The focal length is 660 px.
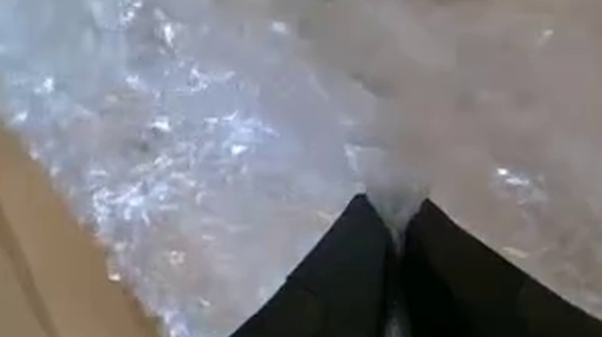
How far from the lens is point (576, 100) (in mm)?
242

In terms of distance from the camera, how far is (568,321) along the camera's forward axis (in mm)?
65

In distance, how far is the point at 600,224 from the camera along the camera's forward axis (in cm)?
24.2

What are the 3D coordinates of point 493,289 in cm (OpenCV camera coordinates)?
(2.1, 1.3, 7.2)

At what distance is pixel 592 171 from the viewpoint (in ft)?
0.795

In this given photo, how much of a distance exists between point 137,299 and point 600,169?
0.191 metres

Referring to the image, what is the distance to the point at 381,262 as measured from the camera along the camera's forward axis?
7.8 centimetres

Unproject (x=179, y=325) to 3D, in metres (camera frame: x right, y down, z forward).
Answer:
(-0.048, 0.063, 0.274)

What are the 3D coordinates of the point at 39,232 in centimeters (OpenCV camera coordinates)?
(-11.1, 2.7, 28.8)

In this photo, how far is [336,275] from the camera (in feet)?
0.245

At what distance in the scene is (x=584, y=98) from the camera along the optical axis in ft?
0.794

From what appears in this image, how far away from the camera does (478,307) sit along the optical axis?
6.8 centimetres

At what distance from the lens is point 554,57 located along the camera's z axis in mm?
243
